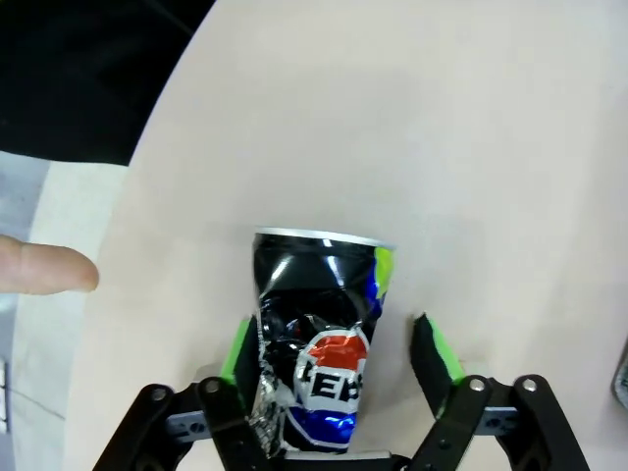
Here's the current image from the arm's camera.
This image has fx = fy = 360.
Pixel (498, 365) is at a depth of 14.2 cm.
Pixel (380, 430) is at a depth of 14.7 cm.
Pixel (216, 403) is at a depth of 8.8 cm.
Pixel (512, 372) is at a depth of 14.1 cm.
